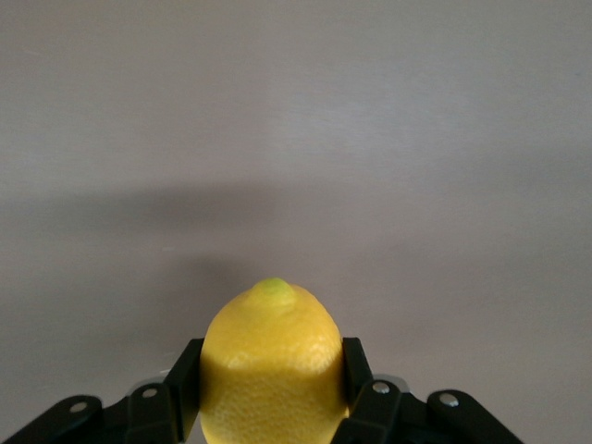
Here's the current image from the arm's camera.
Locate a yellow lemon and estimate the distance from the camera (meters). -> (268, 361), 0.12 meters
what depth is the spot at pixel (434, 160) at
Answer in meters. Just the number. -> 0.25
How far off is the spot at pixel (511, 44) from the spot at pixel (93, 241)? Answer in meters. Just the number. -> 0.32
